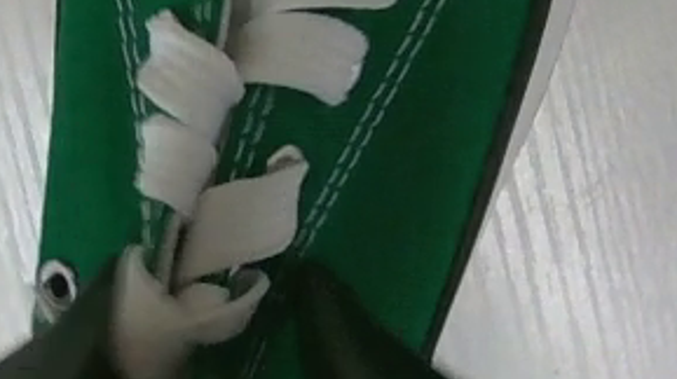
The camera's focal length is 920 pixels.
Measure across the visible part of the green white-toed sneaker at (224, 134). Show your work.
True size ≈ 7.1 cm
Endpoints: (54, 120), (502, 158)
Apparent size = √((502 - 54)² + (158 - 120)²) = 450 px
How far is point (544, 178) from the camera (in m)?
0.175
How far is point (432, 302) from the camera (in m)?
0.148
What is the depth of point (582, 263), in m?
0.176
